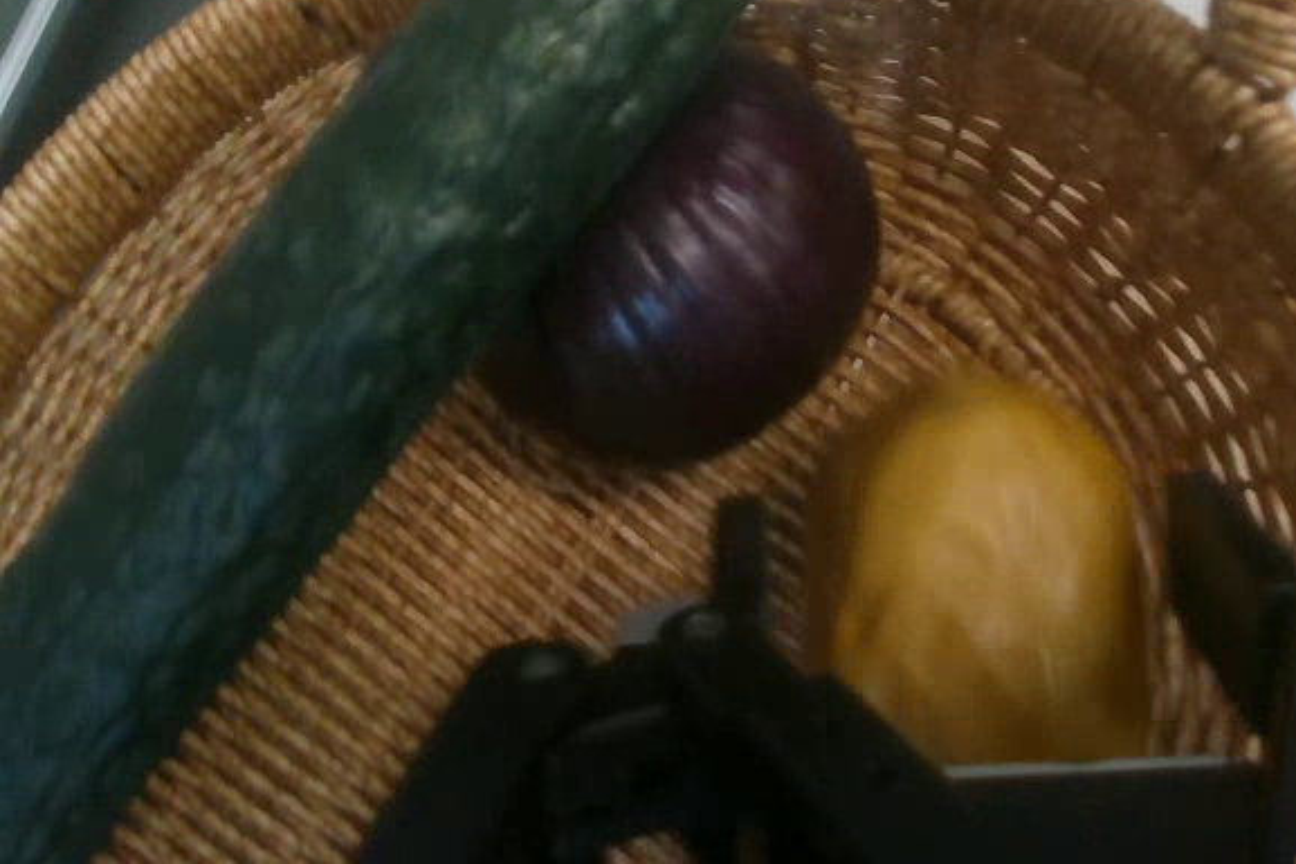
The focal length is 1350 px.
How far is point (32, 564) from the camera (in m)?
0.197
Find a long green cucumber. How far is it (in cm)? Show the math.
Location: (385, 301)
Edges: (260, 213), (462, 371)
Size in pixels = √((462 - 260)² + (371 - 213)²) = 256 px
Physical size ≈ 3.7 cm
Distance from the camera = focal length · physical size / size in pixels = 1350 · 3.7 / 256 = 19.5 cm
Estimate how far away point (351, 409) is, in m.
0.197
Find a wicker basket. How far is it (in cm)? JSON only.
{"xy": [1056, 216], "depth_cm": 26.0}
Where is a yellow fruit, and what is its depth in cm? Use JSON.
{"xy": [989, 562], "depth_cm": 19.9}
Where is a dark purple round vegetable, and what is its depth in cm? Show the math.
Location: (706, 292)
Edges: (588, 449), (841, 123)
Size in pixels = √((841 - 588)² + (449 - 123)²) = 413 px
Physical size ≈ 7.4 cm
Distance from the camera = focal length · physical size / size in pixels = 1350 · 7.4 / 413 = 24.2 cm
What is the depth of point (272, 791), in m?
0.271
